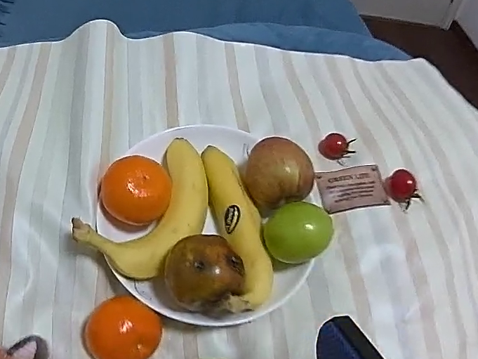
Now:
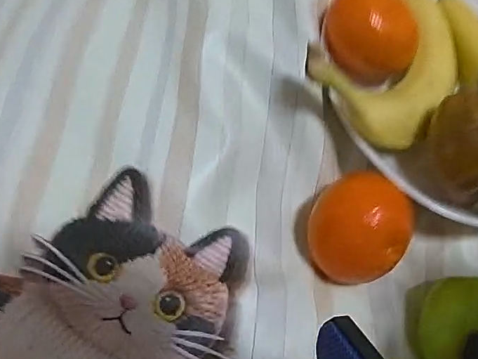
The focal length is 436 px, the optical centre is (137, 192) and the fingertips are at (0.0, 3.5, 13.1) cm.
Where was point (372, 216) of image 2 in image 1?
[123, 326]
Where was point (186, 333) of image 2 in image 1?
out of view
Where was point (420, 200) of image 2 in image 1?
[162, 312]
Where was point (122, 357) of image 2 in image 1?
out of view
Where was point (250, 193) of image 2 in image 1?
[48, 313]
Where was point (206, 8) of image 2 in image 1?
[16, 187]
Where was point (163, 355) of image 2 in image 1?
out of view
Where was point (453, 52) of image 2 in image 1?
[205, 195]
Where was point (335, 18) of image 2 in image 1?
[106, 187]
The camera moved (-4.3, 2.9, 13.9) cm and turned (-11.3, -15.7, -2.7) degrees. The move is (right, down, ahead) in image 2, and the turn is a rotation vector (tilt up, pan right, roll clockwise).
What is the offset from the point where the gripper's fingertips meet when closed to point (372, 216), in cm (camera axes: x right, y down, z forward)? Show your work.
Same point in image 1: (123, 326)
Lens distortion: too large to triangulate
Depth ≈ 19.8 cm
Right of the camera ≈ 11.9 cm
Down from the camera ≈ 1.2 cm
From the fingertips = (right, down, depth) - fingertips = (11.9, 1.2, 19.8) - (0.0, 3.5, 13.1) = (11.9, -2.3, 6.7) cm
If I closed now, would that point be between the fingertips? no
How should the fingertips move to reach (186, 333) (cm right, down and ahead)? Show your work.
Same point in image 1: out of view, so can't triangulate
Depth ≈ 20.3 cm
Right of the camera ≈ 2.4 cm
Down from the camera ≈ 6.8 cm
From the fingertips = (right, down, depth) - fingertips = (2.4, 6.8, 20.3) - (0.0, 3.5, 13.1) = (2.4, 3.3, 7.2) cm
If I closed now, would that point be between the fingertips? no
